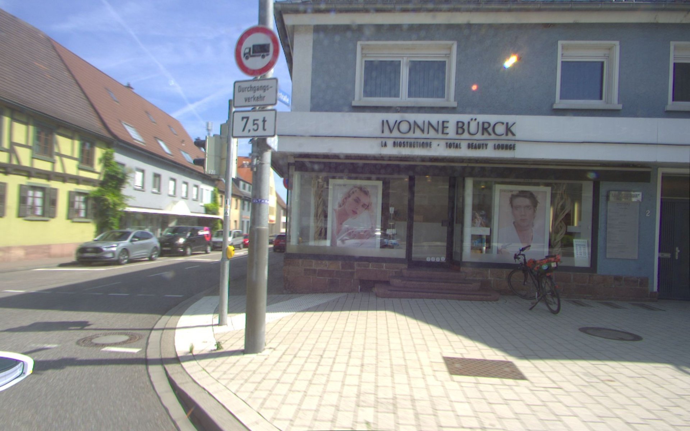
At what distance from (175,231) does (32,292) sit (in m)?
21.0

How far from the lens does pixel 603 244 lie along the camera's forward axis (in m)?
7.72

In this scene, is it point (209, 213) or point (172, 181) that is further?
point (209, 213)

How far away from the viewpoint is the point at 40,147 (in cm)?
1593

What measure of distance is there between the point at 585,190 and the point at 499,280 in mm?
3998

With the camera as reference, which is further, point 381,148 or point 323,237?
point 323,237

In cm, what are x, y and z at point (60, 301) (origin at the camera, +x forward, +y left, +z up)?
(746, 601, -161)

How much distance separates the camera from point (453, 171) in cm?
788

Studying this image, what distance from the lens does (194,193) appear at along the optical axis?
3102cm

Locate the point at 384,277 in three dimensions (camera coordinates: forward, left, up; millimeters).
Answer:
(8250, -918, -1239)

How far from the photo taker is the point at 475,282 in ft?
25.8

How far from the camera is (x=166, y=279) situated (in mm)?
11501

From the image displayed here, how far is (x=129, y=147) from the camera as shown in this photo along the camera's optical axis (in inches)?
856

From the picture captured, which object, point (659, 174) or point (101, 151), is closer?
point (659, 174)

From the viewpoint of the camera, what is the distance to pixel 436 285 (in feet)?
25.2

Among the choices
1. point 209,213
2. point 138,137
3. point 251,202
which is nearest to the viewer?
point 138,137

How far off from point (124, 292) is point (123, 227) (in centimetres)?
1509

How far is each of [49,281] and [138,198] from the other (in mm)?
12955

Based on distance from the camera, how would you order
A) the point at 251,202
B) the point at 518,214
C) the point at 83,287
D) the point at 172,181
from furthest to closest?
the point at 251,202 → the point at 172,181 → the point at 83,287 → the point at 518,214

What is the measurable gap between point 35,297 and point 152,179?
18747mm

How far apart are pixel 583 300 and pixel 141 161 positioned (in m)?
24.9

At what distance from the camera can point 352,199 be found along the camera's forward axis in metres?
8.97

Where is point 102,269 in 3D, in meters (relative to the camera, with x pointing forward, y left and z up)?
(13.84, 9.51, -1.79)
